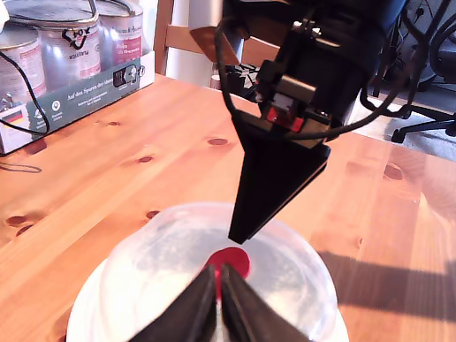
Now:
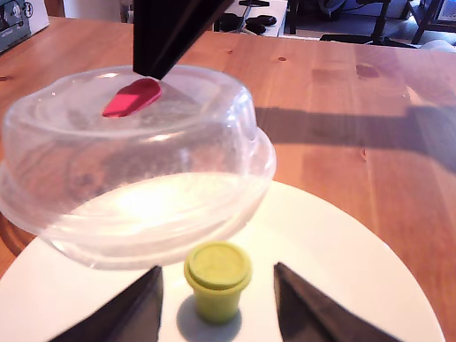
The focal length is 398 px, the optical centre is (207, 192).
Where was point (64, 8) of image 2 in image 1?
[166, 61]
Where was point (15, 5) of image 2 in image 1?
[133, 68]
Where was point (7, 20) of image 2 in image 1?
[125, 78]
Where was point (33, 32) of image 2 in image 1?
[141, 87]
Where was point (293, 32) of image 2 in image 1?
[376, 95]
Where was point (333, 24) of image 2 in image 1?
[419, 94]
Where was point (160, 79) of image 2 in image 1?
moved
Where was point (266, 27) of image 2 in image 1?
hidden
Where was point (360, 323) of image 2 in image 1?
on the gripper
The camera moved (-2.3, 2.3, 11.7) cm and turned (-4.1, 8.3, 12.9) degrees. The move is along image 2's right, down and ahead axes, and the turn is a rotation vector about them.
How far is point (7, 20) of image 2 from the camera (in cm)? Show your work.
Same point in image 1: (125, 78)
Lens distortion: small
With the camera's turn undone = (125, 78) rotated by (4.1, -8.3, -12.9) degrees = (32, 70)
Disparity in y = 70 - 20 = 50 px
Pixels from centre = 70 - 192 = -122 px
Depth = (focal length * move down - pixels from centre * move ahead) / disparity = (398 * 2.3 - (-122) * 11.7) / 50 = (915.4 - (-1427.4)) / 50 = 2342.8 / 50 = 46.9 cm
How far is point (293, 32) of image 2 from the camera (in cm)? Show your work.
Same point in image 1: (376, 95)
Lens distortion: small
With the camera's turn undone = (376, 95) rotated by (4.1, -8.3, -12.9) degrees = (287, 41)
Disparity in y = 41 - 32 = 9 px, too small to triangulate
Depth: about 283.9 cm
